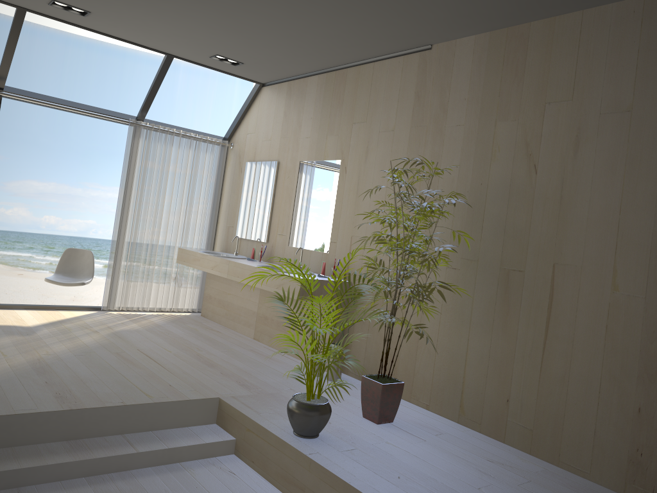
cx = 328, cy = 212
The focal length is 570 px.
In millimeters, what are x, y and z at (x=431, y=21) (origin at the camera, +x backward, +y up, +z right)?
(-4043, 1358, 733)

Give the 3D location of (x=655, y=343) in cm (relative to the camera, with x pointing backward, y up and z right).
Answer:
(-298, -69, 172)

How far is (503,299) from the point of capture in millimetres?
3718

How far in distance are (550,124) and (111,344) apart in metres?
3.80

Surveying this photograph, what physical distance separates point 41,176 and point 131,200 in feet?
33.6

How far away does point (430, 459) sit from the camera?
123 inches

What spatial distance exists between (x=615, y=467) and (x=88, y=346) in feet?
12.5

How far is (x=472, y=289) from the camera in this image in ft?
12.8

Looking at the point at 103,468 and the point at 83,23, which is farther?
the point at 83,23

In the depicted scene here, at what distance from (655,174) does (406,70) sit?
2.20 metres

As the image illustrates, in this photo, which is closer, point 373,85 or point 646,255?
point 646,255

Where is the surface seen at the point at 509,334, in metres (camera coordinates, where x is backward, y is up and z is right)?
(-3.65, -0.78, 1.16)

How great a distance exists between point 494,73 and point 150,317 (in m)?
4.33

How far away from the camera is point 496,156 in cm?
390

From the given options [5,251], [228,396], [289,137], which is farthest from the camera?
[5,251]

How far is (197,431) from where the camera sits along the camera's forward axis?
355 cm

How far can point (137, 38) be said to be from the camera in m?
5.39

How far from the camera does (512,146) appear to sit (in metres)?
3.81

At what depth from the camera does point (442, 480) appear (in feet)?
9.44

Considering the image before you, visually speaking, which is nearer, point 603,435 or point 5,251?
point 603,435

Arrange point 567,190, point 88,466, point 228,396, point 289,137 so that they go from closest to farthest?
point 88,466
point 567,190
point 228,396
point 289,137

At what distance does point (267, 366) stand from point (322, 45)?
9.05ft

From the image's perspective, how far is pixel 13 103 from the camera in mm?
14524
